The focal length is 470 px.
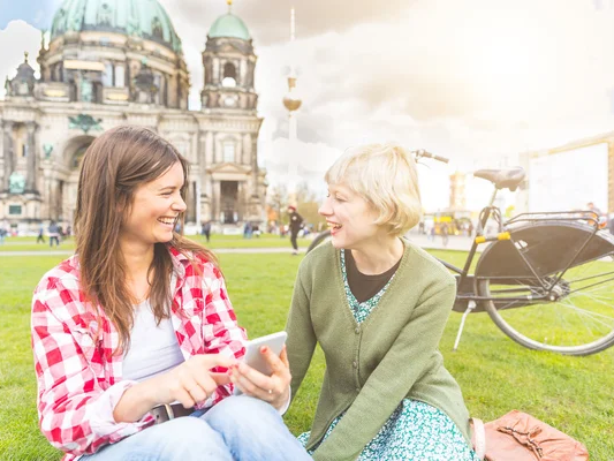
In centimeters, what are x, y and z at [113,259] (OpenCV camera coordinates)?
(-65, 10, 157)

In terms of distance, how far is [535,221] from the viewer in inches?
144

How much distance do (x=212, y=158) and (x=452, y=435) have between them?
51.2 meters

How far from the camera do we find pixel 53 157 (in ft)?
164

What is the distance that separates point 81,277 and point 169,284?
30 centimetres

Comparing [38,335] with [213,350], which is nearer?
[38,335]

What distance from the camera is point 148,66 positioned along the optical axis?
55.7 m

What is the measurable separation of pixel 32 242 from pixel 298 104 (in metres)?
18.1

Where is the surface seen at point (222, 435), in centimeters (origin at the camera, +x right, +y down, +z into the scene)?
(-24, 59, 136)

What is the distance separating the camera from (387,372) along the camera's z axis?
1698 millimetres

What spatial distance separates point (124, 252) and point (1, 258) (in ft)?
49.4

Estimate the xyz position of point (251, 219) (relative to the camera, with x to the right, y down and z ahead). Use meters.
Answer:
(-5.98, -1.18, 50.73)

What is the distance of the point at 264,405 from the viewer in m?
1.44

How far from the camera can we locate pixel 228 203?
52.1m

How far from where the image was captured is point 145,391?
1279 mm

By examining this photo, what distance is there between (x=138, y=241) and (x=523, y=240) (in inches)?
120

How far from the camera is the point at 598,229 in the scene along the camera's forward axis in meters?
3.53

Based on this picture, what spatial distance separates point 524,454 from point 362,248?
111 centimetres

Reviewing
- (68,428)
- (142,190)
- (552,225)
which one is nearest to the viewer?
(68,428)

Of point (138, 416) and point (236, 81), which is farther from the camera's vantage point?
point (236, 81)

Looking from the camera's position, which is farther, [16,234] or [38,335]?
[16,234]

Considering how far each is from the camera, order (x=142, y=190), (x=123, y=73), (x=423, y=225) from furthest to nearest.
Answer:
1. (x=123, y=73)
2. (x=423, y=225)
3. (x=142, y=190)

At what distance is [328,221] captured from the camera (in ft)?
5.91
